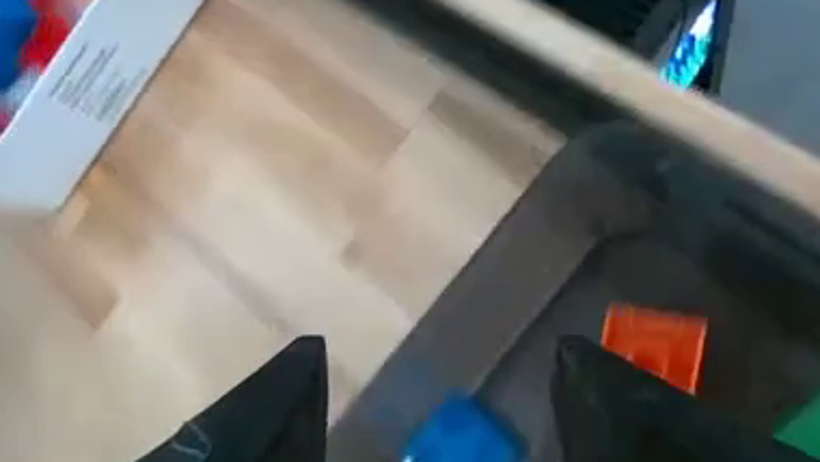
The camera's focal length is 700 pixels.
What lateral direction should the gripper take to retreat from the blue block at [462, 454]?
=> left
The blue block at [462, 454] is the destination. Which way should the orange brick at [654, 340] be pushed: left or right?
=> left
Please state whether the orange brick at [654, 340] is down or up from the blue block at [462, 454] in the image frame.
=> up
